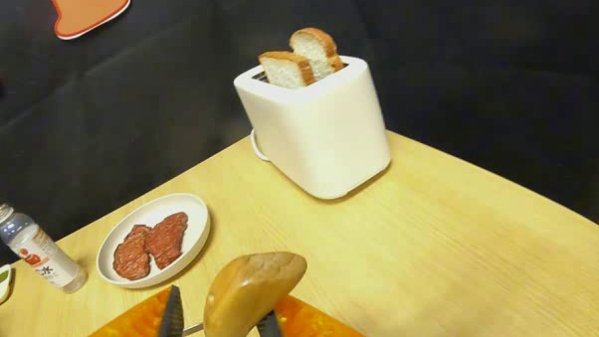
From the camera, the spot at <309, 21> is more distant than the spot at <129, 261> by 0.262 meters.
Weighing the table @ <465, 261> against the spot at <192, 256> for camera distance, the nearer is the table @ <465, 261>.
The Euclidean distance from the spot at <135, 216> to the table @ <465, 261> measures 0.489 meters.
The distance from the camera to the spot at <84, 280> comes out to 0.390 meters.
